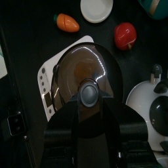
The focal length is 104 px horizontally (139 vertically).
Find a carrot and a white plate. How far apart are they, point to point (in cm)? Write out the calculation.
Carrot: at (67, 23), depth ≈ 30.7 cm
White plate: at (99, 8), depth ≈ 32.3 cm
Gap across the image ≈ 10.8 cm
Depth gap = 32.3 - 30.7 = 1.6 cm
Distance = sqrt(gap across the image^2 + depth gap^2) = sqrt(10.8^2 + 1.6^2) = 10.9 cm
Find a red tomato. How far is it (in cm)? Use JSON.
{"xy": [124, 35], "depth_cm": 26.1}
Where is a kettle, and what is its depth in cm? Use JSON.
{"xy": [154, 98], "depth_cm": 20.6}
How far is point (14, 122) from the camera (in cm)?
28.9
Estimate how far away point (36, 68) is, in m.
0.327
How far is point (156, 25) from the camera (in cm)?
29.7
